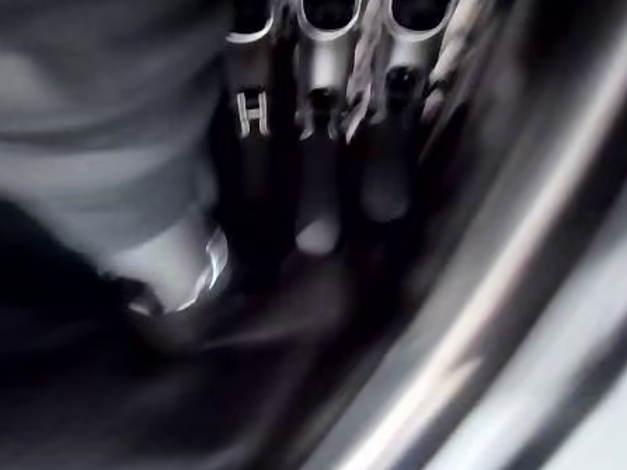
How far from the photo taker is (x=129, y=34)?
6.3 cm

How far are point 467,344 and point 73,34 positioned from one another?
0.280ft

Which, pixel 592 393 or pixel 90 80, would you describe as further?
pixel 592 393

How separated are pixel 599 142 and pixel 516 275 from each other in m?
0.03

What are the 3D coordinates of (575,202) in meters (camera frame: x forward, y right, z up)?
(0.078, 0.044, 0.006)

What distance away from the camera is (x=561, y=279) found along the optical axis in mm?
83

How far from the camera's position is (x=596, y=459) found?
0.317 ft

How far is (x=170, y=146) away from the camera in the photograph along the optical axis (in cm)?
7.8

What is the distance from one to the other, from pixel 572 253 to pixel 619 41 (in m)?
0.03

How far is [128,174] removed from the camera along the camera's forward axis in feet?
0.26

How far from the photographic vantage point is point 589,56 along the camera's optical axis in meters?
0.07

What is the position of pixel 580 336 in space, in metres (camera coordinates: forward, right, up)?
(0.086, 0.048, -0.018)

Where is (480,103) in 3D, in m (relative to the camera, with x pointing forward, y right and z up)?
(0.086, 0.032, 0.025)

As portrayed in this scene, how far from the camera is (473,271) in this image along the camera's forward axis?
0.280ft

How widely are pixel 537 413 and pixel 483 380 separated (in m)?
0.01

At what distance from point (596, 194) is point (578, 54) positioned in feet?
0.07

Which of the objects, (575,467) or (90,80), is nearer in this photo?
(90,80)

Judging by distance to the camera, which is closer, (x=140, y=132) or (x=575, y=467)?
(x=140, y=132)

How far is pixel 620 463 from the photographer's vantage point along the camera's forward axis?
9.6cm

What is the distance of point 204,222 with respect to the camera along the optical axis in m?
0.10
